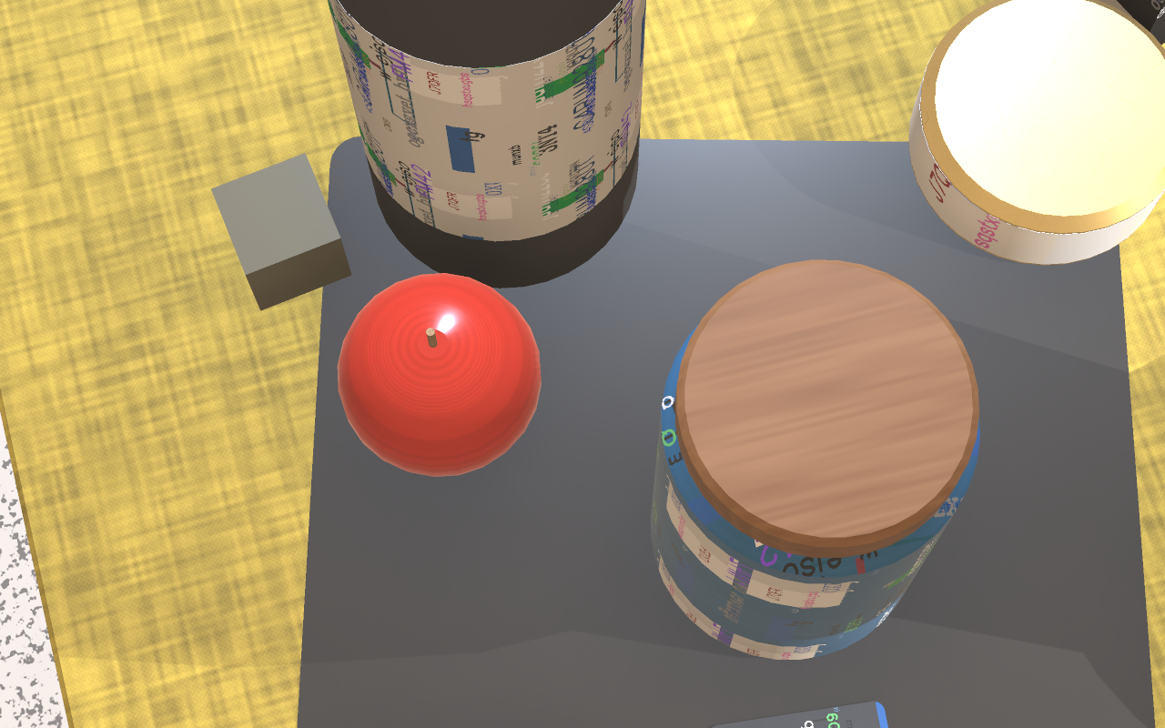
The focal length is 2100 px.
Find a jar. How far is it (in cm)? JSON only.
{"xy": [810, 456], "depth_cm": 52.0}
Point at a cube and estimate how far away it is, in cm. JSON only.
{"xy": [282, 231], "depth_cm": 65.2}
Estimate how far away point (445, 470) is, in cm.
62.8
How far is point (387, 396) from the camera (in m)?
0.613
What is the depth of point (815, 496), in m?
0.517
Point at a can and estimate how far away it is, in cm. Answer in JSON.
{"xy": [1042, 128], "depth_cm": 65.8}
